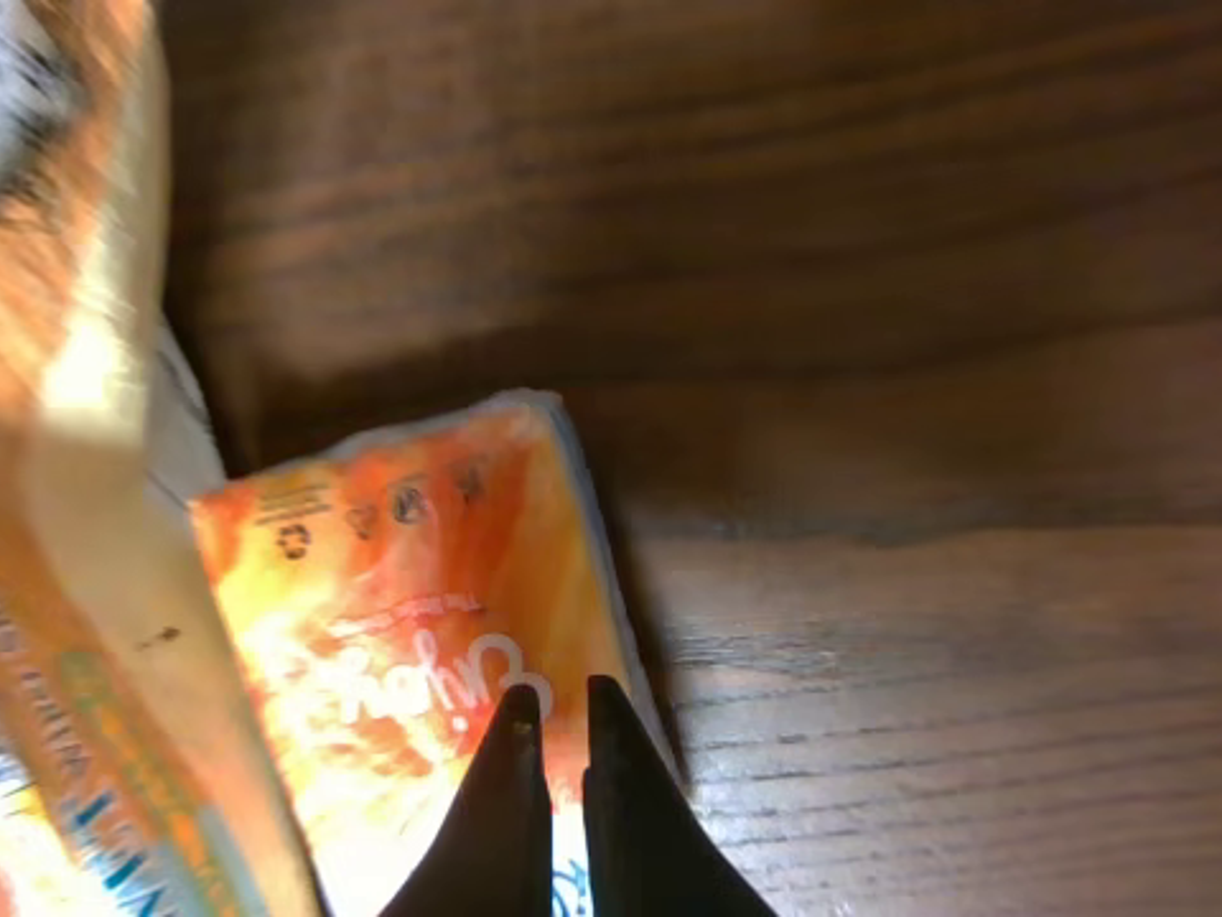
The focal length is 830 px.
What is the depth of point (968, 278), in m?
0.118
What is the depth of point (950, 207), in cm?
11.7
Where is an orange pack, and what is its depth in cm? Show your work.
Pixel: (406, 556)
Edge pixels: (268, 738), (624, 624)
Apparent size = √((624 − 268)² + (738 − 624)²) = 374 px
True size ≈ 5.1 cm
Depth = focal length × true size ÷ apparent size = 830 × 5.1 ÷ 374 = 11.3 cm
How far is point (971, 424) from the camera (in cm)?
12.0
